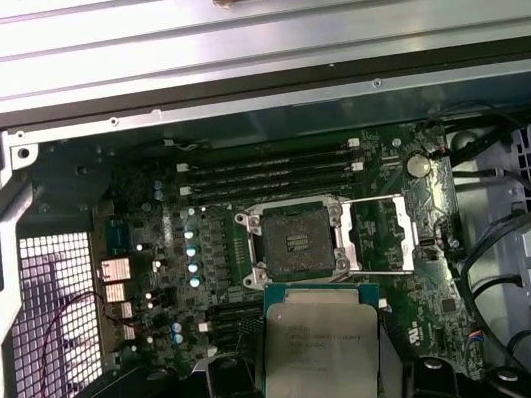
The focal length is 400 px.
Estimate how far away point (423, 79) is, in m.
0.20
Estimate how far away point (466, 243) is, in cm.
35.6
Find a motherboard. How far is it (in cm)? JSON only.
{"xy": [203, 224], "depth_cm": 34.7}
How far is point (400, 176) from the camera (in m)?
0.35
